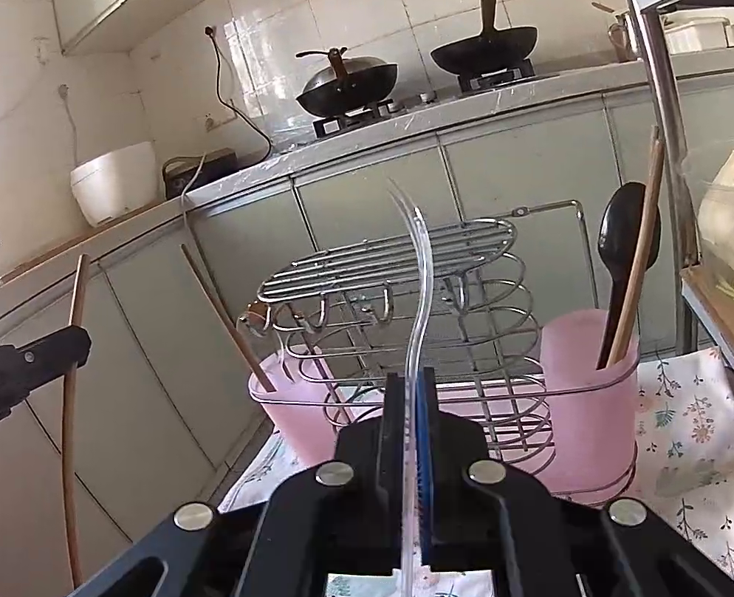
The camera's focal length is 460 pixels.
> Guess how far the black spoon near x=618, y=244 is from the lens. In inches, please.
8.5 in.
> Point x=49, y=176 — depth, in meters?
1.310 m.
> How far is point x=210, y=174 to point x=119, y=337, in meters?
0.688 m.
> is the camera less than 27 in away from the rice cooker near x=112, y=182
No.
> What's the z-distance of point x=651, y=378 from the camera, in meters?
0.368 m.
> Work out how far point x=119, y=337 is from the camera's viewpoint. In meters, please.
0.990 m.
